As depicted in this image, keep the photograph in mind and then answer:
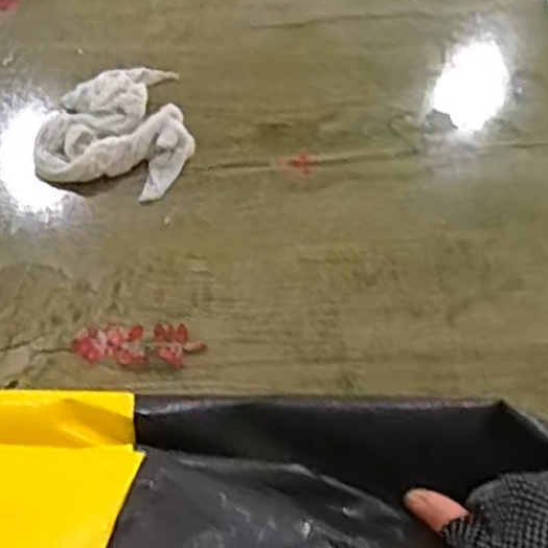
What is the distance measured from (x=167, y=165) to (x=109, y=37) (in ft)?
0.405

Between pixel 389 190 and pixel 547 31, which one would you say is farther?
pixel 547 31

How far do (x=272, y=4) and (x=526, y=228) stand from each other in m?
0.244

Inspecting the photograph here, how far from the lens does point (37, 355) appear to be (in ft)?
1.467

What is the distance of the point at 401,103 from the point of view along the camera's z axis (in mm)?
586

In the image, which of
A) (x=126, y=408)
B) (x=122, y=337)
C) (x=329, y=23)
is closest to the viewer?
(x=126, y=408)

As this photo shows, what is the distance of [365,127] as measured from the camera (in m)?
0.570

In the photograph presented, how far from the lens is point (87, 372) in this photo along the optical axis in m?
0.446

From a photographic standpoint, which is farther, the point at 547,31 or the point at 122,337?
the point at 547,31

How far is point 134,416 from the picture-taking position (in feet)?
1.337

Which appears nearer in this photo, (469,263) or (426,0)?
(469,263)

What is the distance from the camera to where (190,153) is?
527mm

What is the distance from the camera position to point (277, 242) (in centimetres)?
50.9

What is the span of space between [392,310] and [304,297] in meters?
0.054

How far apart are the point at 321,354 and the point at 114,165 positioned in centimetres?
17.5

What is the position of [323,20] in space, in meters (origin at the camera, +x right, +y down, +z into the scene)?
(0.034, -0.182, 0.604)

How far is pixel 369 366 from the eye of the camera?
0.478 meters

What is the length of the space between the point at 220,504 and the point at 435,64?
376 mm

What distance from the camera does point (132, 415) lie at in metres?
0.408

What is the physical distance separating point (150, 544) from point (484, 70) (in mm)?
426

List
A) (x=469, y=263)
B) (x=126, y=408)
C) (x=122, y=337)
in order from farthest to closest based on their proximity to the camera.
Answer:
(x=469, y=263) > (x=122, y=337) > (x=126, y=408)

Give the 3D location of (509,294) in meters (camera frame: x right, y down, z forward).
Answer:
(0.144, 0.014, 0.519)

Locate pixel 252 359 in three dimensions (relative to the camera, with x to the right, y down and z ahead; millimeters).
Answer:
(-13, 50, 469)
